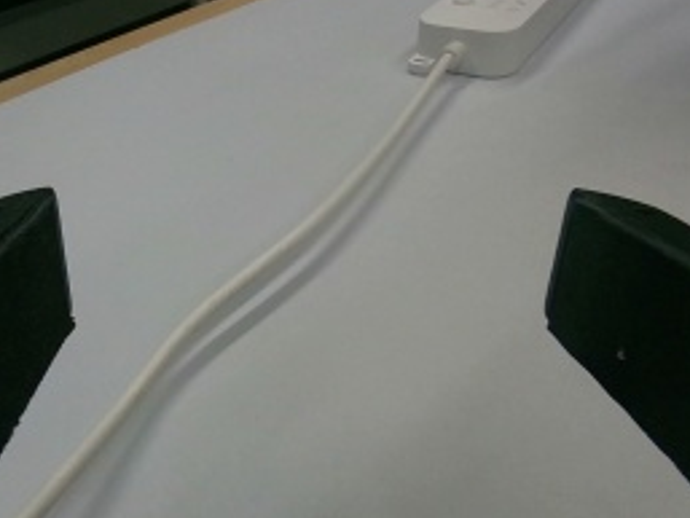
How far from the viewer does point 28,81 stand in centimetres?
47.7

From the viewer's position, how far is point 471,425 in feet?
0.672

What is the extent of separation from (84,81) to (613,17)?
40.9 cm

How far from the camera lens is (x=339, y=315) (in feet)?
0.803

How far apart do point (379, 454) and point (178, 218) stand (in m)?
0.167

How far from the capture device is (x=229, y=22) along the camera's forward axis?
1.703 feet

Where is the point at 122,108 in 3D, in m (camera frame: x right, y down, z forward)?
(-0.162, -0.110, 0.404)

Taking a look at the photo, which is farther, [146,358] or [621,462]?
[146,358]

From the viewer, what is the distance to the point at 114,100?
1.364 feet

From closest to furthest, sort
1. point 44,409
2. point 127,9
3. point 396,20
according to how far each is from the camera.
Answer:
point 44,409
point 396,20
point 127,9

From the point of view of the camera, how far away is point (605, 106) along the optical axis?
14.09 inches

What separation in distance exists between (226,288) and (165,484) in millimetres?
83

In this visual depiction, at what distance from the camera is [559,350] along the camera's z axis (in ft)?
0.746

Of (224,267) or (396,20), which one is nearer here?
(224,267)

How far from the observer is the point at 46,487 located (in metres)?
0.181

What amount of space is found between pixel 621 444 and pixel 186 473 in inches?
5.54

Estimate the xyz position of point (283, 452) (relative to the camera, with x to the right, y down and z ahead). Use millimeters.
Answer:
(-22, 66, 199)
